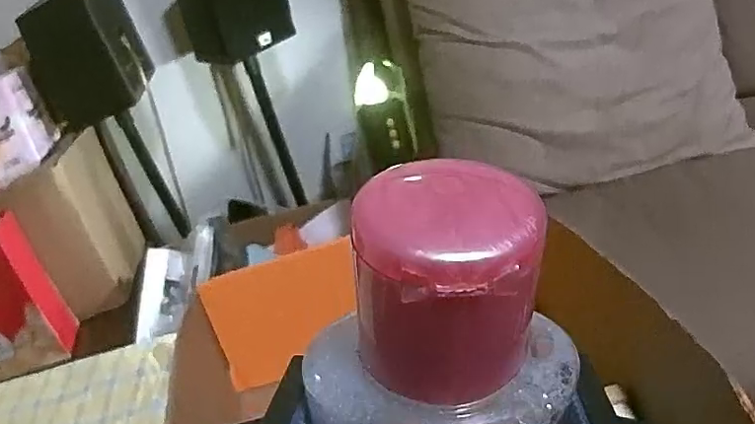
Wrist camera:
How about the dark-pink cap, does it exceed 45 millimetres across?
nope
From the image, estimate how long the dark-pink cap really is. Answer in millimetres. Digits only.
35
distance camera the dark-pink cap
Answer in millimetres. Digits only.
75
